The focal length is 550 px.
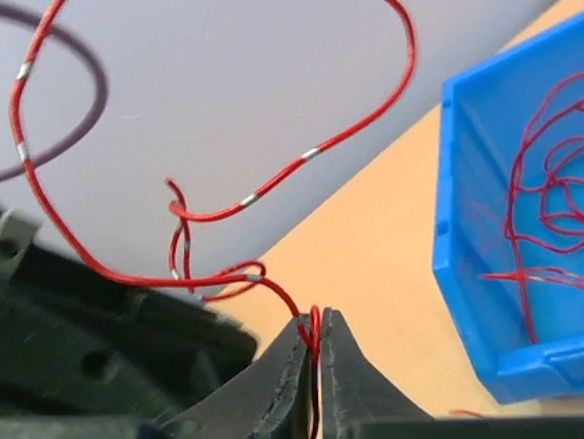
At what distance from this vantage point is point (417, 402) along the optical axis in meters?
0.37

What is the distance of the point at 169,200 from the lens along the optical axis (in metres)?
0.68

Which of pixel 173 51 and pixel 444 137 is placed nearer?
pixel 444 137

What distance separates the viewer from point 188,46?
61.5cm

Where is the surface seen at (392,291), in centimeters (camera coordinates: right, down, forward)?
(8.8, 6.3, 46.9)

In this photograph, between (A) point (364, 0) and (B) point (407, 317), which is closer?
(B) point (407, 317)

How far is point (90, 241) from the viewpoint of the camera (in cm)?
67.0

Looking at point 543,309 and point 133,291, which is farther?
point 543,309

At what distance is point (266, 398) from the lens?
0.09m

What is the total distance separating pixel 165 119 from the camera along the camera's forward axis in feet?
2.10

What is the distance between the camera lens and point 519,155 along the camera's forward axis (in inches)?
16.45

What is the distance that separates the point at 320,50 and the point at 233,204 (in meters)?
0.21

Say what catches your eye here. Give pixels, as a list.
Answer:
- red cable (245, 71)

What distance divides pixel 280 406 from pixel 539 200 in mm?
394

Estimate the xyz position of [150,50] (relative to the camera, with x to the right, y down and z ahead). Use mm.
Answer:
(-150, -180, 609)

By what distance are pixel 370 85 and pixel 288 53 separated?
109 mm

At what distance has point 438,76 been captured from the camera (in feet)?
2.27

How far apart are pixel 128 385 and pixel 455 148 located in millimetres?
282
